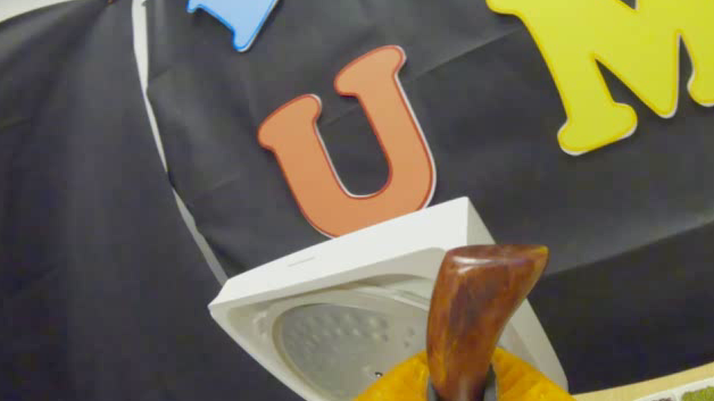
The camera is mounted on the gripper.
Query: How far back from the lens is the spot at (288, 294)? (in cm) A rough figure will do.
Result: About 16 cm from the camera.
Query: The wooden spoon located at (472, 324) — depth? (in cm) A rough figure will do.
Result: 9 cm from the camera.
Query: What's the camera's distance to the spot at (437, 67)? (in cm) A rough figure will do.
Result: Its depth is about 45 cm.
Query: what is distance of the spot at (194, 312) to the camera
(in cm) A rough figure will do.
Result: The depth is 67 cm.
